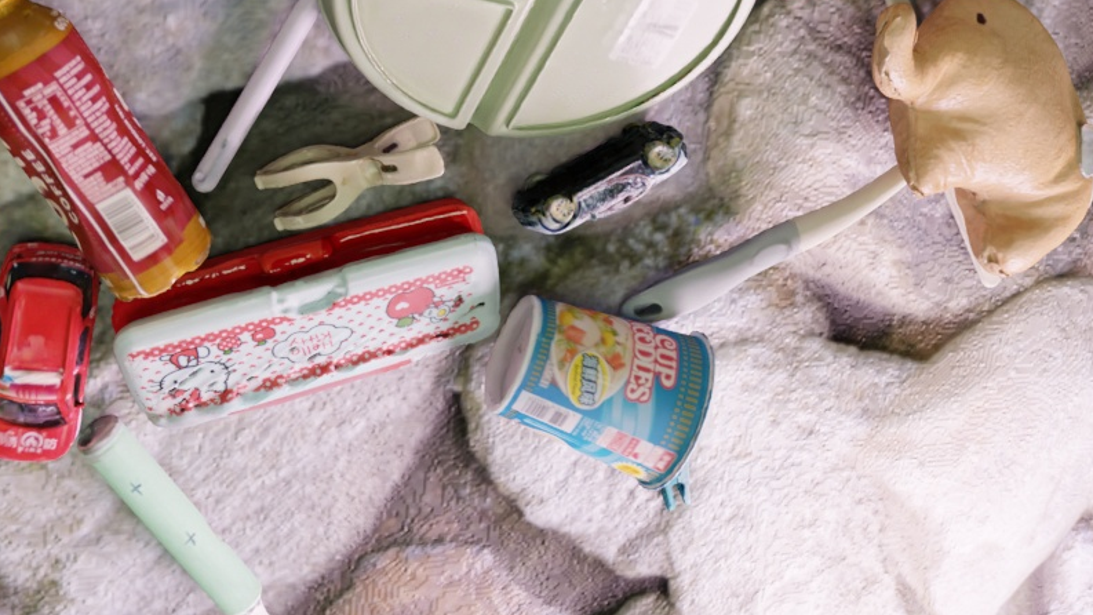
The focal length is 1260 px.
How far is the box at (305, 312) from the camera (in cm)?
67.8
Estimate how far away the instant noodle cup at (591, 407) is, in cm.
73.4
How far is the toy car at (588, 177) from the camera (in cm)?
71.4
